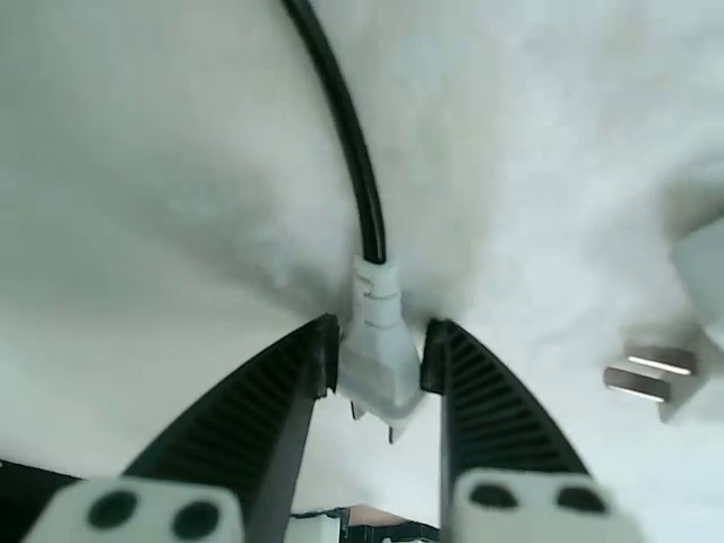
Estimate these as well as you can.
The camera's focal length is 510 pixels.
- distance camera the spot at 541,222
- approximately 0.094 m
- Which has more distance from the camera: the small white two-prong plug at pixel 378,358 or the spot at 158,389?
- the spot at 158,389
- Checking: how far is the spot at 103,295 from my camera right now?
- approximately 0.114 m
- What depth does the camera see the spot at 673,238 at?
- approximately 0.095 m
- How far into the scene is the spot at 318,489, counting from the camera?
- approximately 0.200 m
- Distance from the spot at 541,222 to the small white two-prong plug at pixel 378,358?
- approximately 0.047 m
- What's the distance between the spot at 103,295 and the spot at 673,238?
- approximately 0.118 m
- I'd like the distance from the camera to the spot at 373,251.
- approximately 0.098 m
